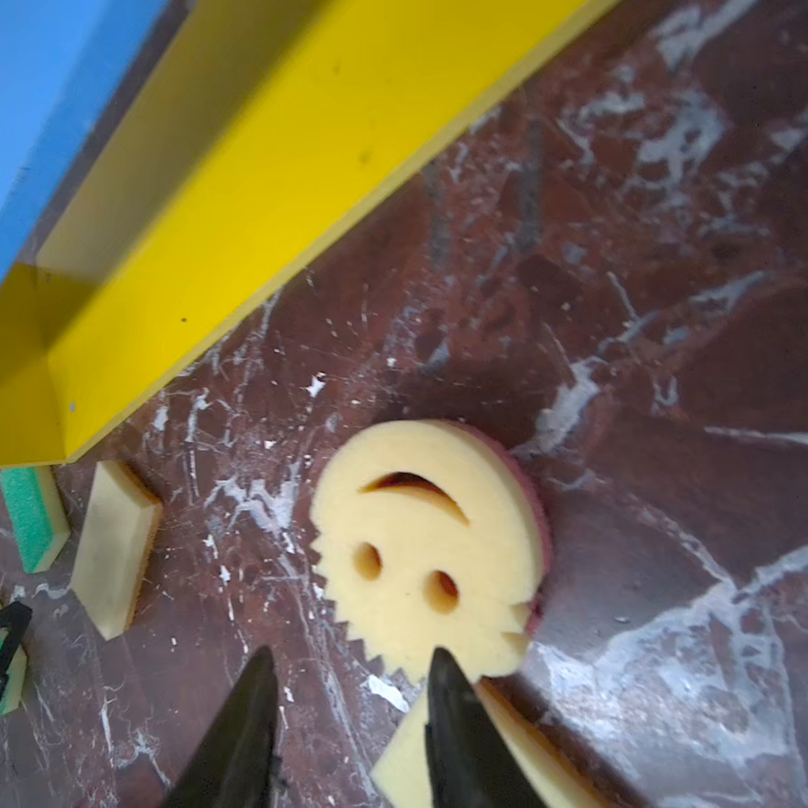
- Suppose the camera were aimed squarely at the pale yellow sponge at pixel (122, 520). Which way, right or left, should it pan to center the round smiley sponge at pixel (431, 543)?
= right
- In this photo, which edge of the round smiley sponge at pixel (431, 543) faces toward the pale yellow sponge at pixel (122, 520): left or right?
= left
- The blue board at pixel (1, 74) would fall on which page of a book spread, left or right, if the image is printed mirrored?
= right
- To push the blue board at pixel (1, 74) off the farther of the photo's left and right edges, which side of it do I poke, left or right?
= left
